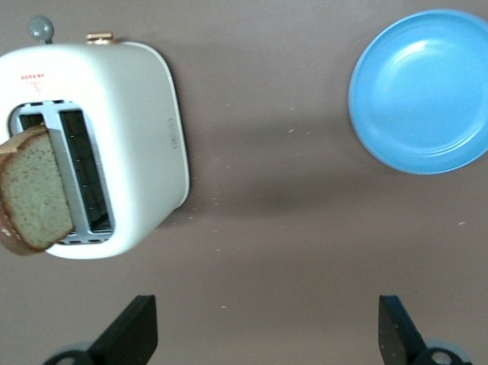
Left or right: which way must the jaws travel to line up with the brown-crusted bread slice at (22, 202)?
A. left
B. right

A

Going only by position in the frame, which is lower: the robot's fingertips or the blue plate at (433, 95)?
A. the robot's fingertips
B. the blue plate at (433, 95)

A

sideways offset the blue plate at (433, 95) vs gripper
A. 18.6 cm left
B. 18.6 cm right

B

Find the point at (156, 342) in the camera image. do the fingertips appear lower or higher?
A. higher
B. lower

A

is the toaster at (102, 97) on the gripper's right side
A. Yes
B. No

B

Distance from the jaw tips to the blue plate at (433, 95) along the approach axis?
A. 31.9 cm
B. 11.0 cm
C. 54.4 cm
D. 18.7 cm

A

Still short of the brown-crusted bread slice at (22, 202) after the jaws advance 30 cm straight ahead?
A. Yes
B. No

B

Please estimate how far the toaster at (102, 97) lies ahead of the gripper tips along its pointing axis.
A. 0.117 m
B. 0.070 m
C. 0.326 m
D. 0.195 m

D

